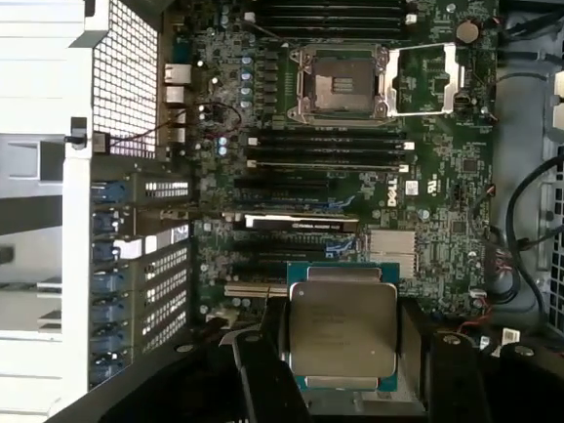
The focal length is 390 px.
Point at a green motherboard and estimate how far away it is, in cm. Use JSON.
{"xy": [343, 135], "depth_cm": 36.4}
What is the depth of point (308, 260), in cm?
36.9
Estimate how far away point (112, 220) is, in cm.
26.3
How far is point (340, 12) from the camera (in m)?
0.363
